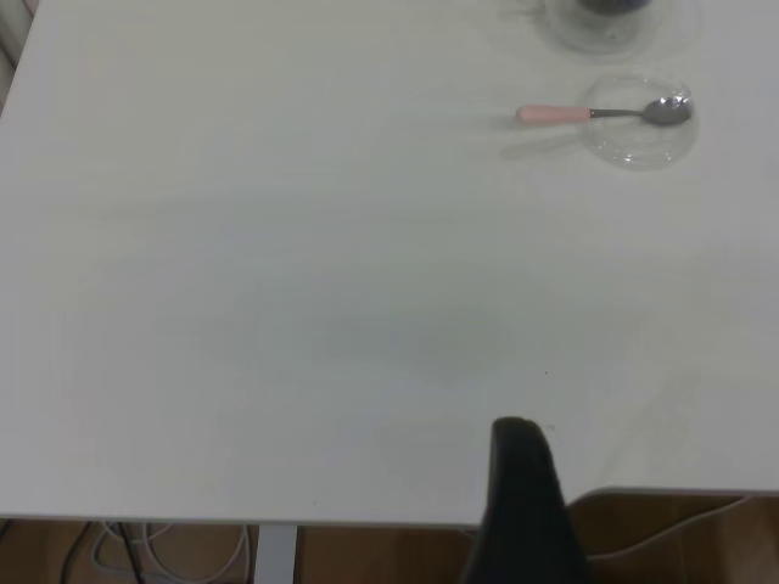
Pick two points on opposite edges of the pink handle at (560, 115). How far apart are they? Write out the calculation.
True size ≈ 5.5 cm
Opposite edges: (516, 115), (589, 115)
Apparent size = 589 − 516 = 73 px
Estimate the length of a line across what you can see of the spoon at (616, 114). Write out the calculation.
True size ≈ 12.9 cm
Opposite edges: (520, 121), (691, 110)
Apparent size = √((691 − 520)² + (121 − 110)²) = 171 px
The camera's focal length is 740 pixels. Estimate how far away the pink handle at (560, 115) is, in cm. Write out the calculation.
Depth = focal length × true size ÷ apparent size = 740 × 5.5 ÷ 73 = 55.8 cm
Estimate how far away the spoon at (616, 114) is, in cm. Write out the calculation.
Depth = focal length × true size ÷ apparent size = 740 × 12.9 ÷ 171 = 55.8 cm
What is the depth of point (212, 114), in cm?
57.6
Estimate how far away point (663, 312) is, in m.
0.50
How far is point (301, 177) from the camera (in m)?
0.55
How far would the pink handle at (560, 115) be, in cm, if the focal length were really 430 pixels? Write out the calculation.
Depth = focal length × true size ÷ apparent size = 430 × 5.5 ÷ 73 = 32.4 cm
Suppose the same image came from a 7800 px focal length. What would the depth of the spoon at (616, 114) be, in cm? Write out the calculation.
Depth = focal length × true size ÷ apparent size = 7800 × 12.9 ÷ 171 = 588.4 cm
